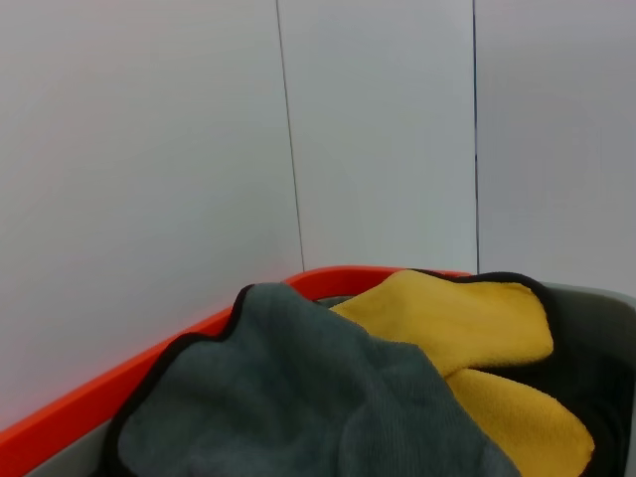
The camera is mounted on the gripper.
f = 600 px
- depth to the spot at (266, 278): 48.0 centimeters.
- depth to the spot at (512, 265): 80.9 centimeters.
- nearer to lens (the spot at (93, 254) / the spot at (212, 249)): The spot at (93, 254).
